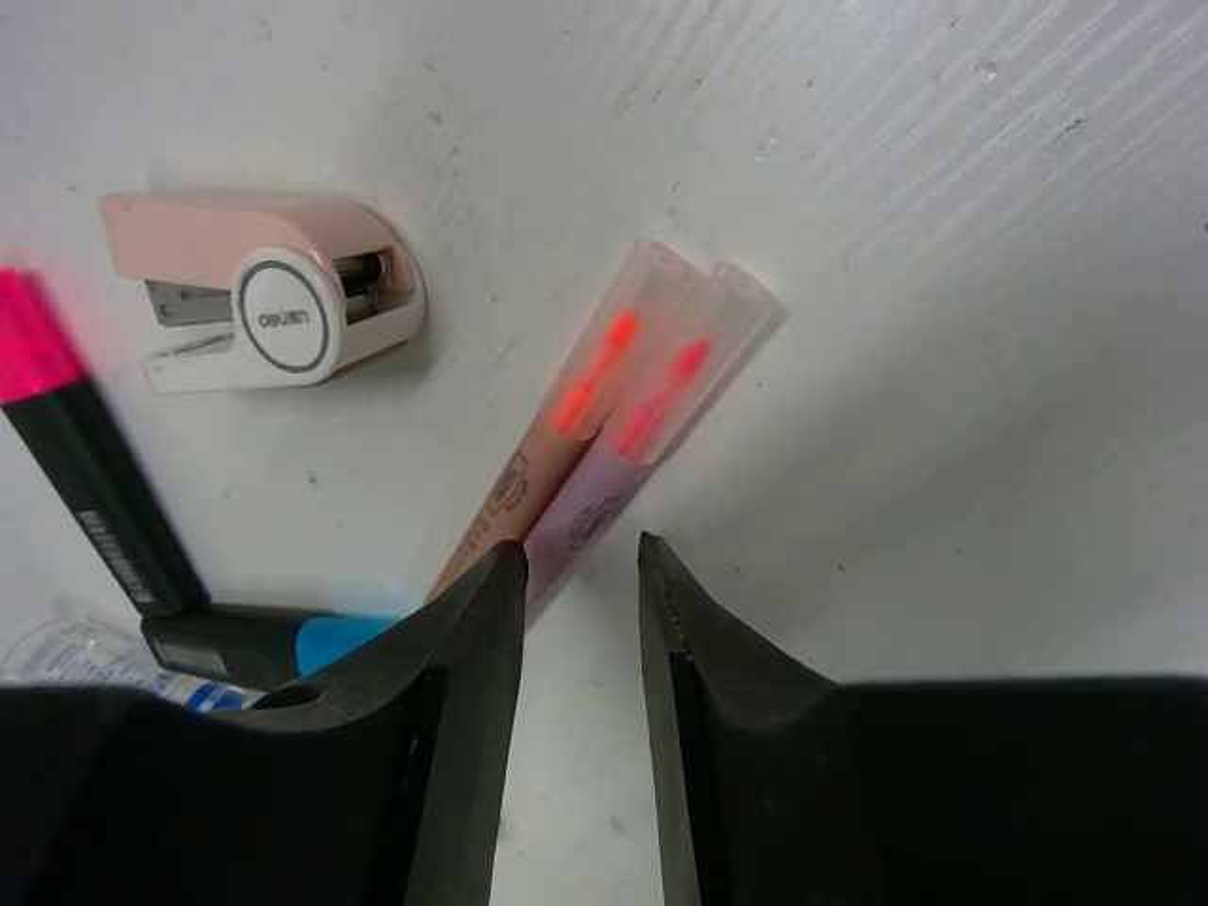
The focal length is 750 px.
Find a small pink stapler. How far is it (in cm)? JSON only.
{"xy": [312, 284], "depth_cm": 13.1}
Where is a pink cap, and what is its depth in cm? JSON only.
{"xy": [40, 363], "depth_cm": 19.7}
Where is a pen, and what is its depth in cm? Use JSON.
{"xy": [731, 312], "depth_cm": 12.9}
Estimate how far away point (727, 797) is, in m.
0.050
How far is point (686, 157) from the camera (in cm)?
12.4
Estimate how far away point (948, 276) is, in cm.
11.6
